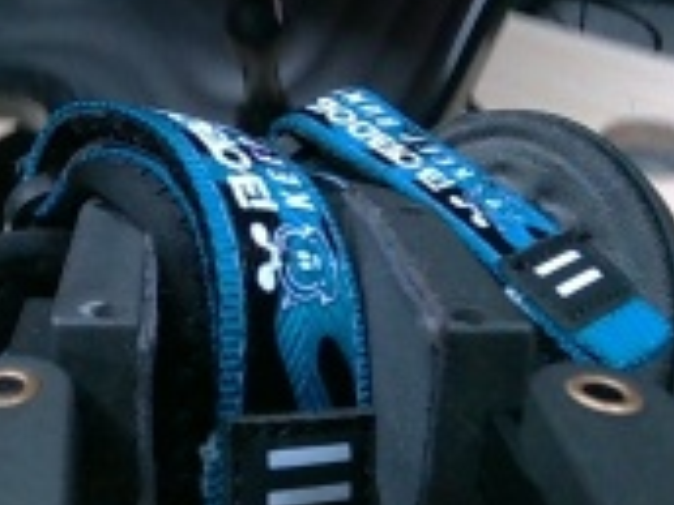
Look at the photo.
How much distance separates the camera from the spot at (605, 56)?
48.9cm
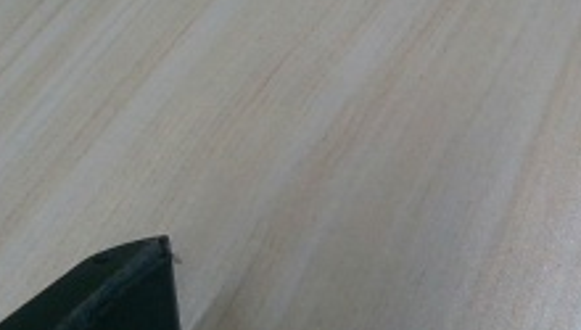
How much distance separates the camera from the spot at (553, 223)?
10.7cm
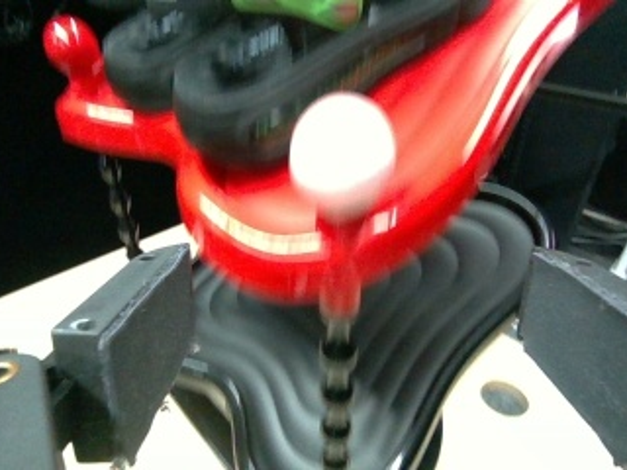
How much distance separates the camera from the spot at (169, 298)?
8.5cm
